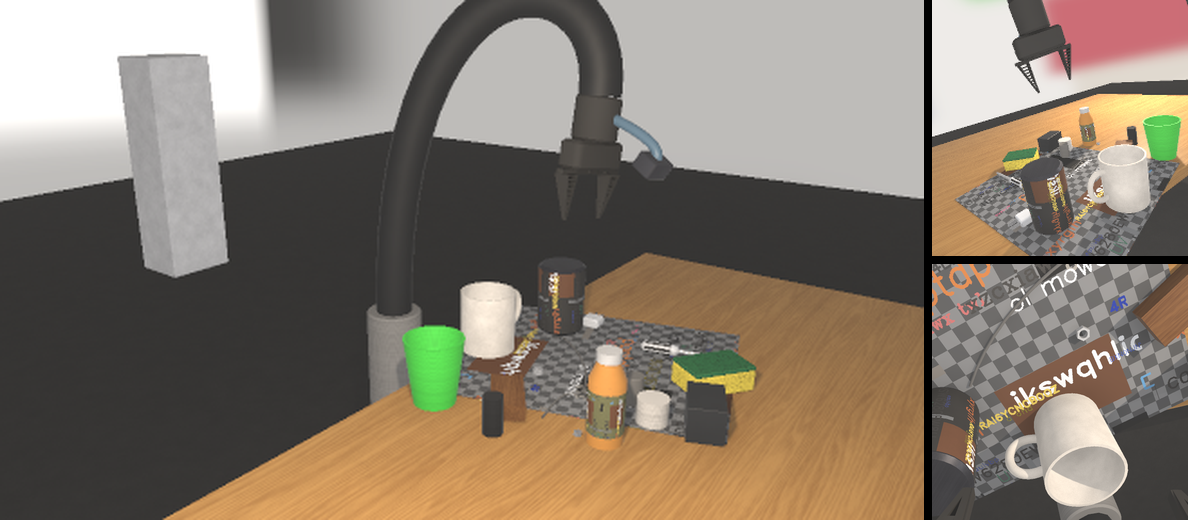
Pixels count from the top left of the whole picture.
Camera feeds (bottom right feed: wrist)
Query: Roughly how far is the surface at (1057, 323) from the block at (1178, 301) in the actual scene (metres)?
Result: ~0.118 metres
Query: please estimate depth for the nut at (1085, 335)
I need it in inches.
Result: ~12.4 inches
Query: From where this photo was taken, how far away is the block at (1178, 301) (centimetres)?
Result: ~29.5 centimetres
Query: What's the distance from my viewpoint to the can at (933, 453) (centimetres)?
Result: ~22.7 centimetres
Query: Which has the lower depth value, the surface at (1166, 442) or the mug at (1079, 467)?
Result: The mug at (1079, 467)
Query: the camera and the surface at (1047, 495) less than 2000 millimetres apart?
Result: Yes
